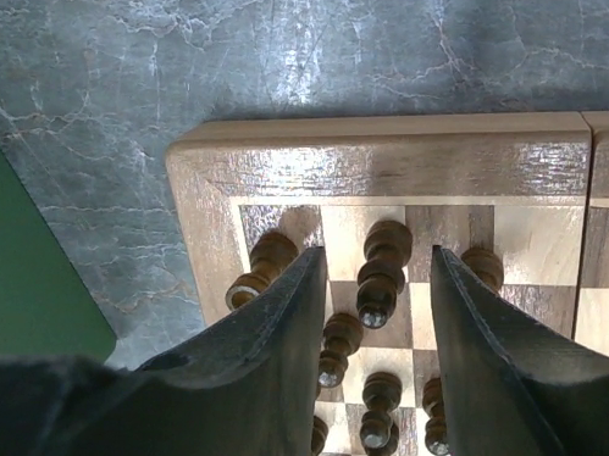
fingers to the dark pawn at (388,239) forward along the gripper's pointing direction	1.7 centimeters
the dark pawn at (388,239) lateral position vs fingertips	Right 0.3 centimeters
